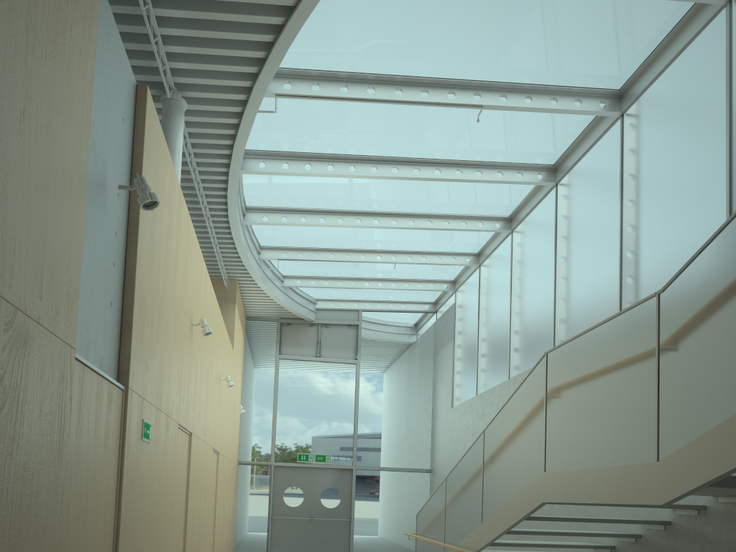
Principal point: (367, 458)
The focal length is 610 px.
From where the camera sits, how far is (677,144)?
6.03 metres

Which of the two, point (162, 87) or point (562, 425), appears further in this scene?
point (162, 87)

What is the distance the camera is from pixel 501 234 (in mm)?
10913

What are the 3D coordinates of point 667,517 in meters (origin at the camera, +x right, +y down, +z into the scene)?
(2.87, 0.57, 5.86)

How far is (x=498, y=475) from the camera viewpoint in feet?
20.0

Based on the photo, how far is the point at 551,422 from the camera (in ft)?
16.2

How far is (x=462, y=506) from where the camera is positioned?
7.24m

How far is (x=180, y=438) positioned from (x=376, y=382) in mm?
9303

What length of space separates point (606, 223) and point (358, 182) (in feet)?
12.1

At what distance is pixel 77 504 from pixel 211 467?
582 cm

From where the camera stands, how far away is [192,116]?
21.1ft

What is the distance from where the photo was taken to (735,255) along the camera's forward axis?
298cm

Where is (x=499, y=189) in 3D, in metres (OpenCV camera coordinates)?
(2.01, -4.13, 9.36)

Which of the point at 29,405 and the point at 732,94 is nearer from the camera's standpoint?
the point at 29,405

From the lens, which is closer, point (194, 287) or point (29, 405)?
point (29, 405)

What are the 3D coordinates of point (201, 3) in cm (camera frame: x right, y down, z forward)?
(-135, -369, 495)

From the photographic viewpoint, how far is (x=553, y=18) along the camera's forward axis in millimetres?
5832

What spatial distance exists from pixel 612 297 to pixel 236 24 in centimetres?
476

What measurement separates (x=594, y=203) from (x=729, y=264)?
17.2 ft

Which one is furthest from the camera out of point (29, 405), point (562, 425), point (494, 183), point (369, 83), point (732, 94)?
point (494, 183)

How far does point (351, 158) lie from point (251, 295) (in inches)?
211

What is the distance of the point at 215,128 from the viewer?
6.66 meters

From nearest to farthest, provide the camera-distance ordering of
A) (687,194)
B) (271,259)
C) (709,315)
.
(709,315)
(687,194)
(271,259)
